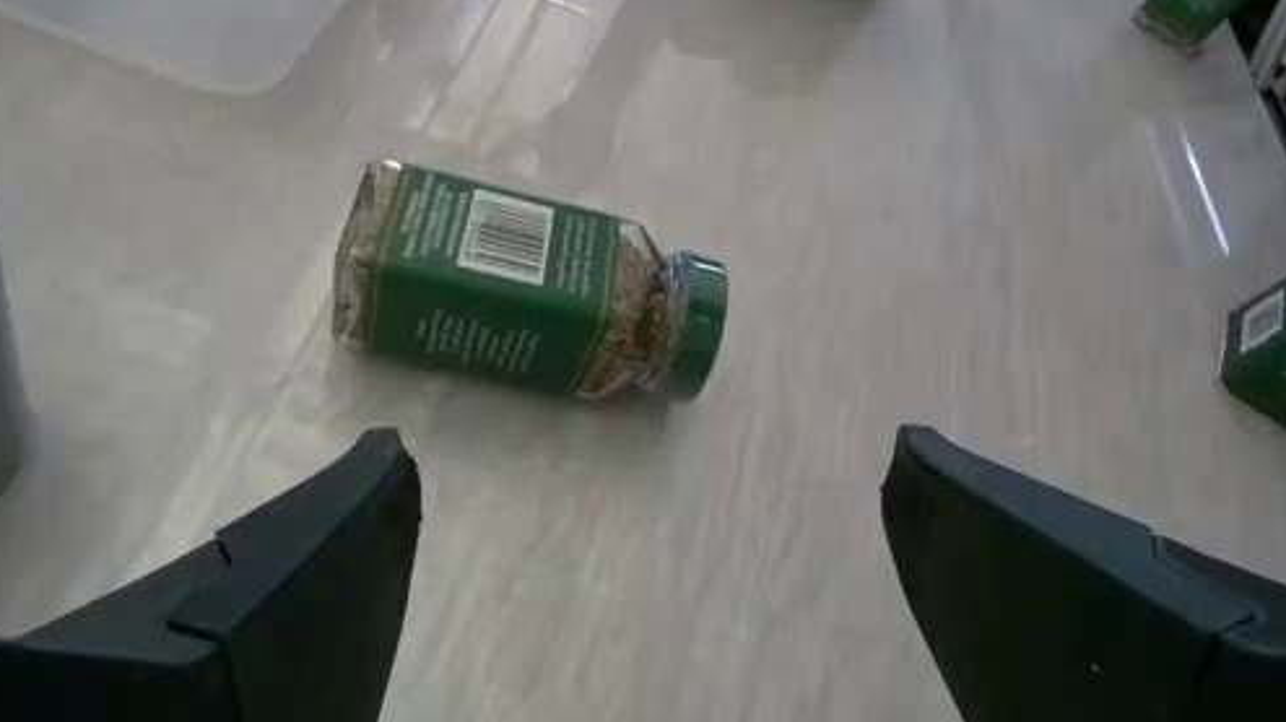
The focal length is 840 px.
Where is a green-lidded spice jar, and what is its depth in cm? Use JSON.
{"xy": [502, 284], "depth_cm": 22.3}
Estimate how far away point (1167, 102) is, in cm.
47.8
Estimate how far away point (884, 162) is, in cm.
37.0
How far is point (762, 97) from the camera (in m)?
0.374
